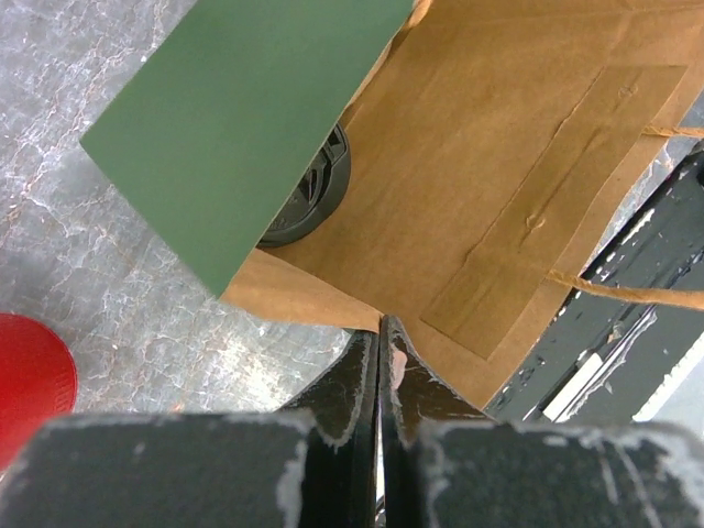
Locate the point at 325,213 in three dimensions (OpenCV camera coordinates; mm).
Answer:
(-15, -29, 274)

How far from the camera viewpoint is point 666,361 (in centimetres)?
40.0

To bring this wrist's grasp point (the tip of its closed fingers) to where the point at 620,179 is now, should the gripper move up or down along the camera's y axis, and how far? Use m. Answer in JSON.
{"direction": "up", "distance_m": 0.054}

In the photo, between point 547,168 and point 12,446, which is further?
point 12,446

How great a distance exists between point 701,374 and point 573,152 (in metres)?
0.33

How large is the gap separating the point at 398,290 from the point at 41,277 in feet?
0.93

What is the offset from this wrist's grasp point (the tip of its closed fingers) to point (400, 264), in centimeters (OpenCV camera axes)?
(1.5, -1.9, 8.1)

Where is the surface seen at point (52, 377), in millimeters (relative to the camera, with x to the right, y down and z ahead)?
(-200, 76, 331)

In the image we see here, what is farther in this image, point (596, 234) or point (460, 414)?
point (596, 234)

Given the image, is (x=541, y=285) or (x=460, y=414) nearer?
(x=460, y=414)

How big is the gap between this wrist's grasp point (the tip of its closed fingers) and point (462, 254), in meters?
0.08

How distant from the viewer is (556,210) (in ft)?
0.64

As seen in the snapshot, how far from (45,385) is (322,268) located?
0.21m

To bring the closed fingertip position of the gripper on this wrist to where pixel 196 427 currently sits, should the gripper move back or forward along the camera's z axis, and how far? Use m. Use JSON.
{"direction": "back", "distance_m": 0.114}

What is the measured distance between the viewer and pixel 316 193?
27.0cm

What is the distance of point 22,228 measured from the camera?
0.36m

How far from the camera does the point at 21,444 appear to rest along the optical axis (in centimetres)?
30.2

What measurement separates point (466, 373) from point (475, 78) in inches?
6.78

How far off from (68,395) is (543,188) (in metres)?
0.34

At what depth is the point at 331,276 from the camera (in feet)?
0.83

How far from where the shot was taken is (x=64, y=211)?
0.36 meters

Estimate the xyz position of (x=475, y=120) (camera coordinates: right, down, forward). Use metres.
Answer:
(0.067, -0.077, 0.251)

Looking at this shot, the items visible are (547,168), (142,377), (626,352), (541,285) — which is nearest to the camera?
(541,285)

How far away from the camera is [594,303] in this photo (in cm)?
39.9

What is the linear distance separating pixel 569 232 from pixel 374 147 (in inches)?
5.30

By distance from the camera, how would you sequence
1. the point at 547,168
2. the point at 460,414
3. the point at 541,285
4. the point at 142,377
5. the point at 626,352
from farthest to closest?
the point at 626,352, the point at 142,377, the point at 547,168, the point at 541,285, the point at 460,414

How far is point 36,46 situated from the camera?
1.201ft
